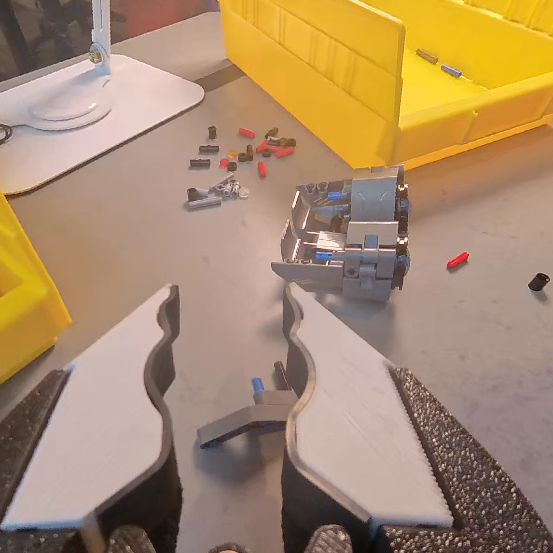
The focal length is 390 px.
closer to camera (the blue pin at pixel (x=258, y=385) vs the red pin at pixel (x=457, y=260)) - the blue pin
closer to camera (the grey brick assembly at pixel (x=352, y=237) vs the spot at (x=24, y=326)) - the spot at (x=24, y=326)
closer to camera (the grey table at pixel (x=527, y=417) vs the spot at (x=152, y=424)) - the spot at (x=152, y=424)
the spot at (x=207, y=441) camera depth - 16.2 cm
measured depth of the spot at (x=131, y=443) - 6.9 cm
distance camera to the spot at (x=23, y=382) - 18.3 cm
